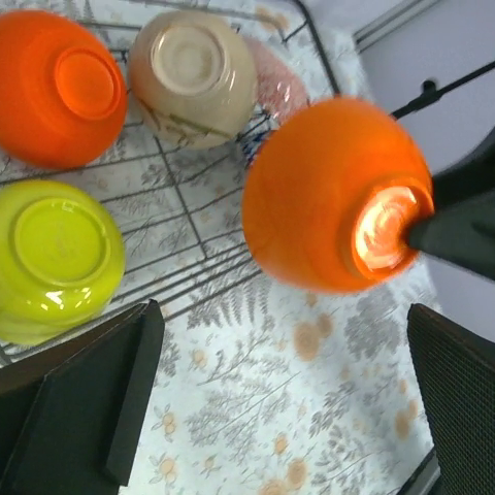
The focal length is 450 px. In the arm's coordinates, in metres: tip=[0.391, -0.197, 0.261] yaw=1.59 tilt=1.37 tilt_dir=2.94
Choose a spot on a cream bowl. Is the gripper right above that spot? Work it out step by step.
Cream bowl: at (193, 63)
Going straight down, the gripper lands at: (30, 375)
Offset right in the picture: about 0.032 m
Offset up in the picture: about 0.230 m
Picture right, in the arm's axes = (cos(yaw), sin(yaw)) = (cos(1.59), sin(1.59)) = (-0.019, 1.000)
Picture up, in the arm's axes = (-sin(yaw), cos(yaw)) = (-1.000, -0.019)
Move = offset right * picture right + offset up * picture up = 0.032 * (-0.019, 1.000) + 0.230 * (-1.000, -0.019) = (-0.231, 0.028) m
Goal = tip + move = (0.391, -0.197) + (-0.231, 0.028) = (0.160, -0.169) m
Distance to move = sqrt((-0.231)^2 + 0.028^2) = 0.233 m
Lined up (within 0.02 m)? 0.233 >= 0.02, so no
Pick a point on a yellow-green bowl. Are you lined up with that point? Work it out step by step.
Yellow-green bowl: at (34, 258)
Going straight down, the gripper lands at: (30, 375)
Offset right in the picture: about -0.034 m
Offset up in the picture: about 0.058 m
Picture right, in the arm's axes = (cos(yaw), sin(yaw)) = (cos(1.59), sin(1.59)) = (-0.019, 1.000)
Picture up, in the arm's axes = (-sin(yaw), cos(yaw)) = (-1.000, -0.019)
Move = offset right * picture right + offset up * picture up = -0.034 * (-0.019, 1.000) + 0.058 * (-1.000, -0.019) = (-0.057, -0.035) m
Goal = tip + move = (0.391, -0.197) + (-0.057, -0.035) = (0.334, -0.232) m
Distance to move = sqrt((-0.057)^2 + (-0.035)^2) = 0.067 m
Lined up (within 0.02 m)? 0.067 >= 0.02, so no
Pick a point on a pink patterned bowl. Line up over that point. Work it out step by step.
Pink patterned bowl: at (282, 88)
Going straight down, the gripper lands at: (30, 375)
Offset right in the picture: about 0.131 m
Offset up in the picture: about 0.272 m
Picture right, in the arm's axes = (cos(yaw), sin(yaw)) = (cos(1.59), sin(1.59)) = (-0.019, 1.000)
Picture up, in the arm's axes = (-sin(yaw), cos(yaw)) = (-1.000, -0.019)
Move = offset right * picture right + offset up * picture up = 0.131 * (-0.019, 1.000) + 0.272 * (-1.000, -0.019) = (-0.274, 0.126) m
Goal = tip + move = (0.391, -0.197) + (-0.274, 0.126) = (0.117, -0.071) m
Distance to move = sqrt((-0.274)^2 + 0.126^2) = 0.302 m
Lined up to begin with (within 0.02 m)? 0.302 >= 0.02, so no
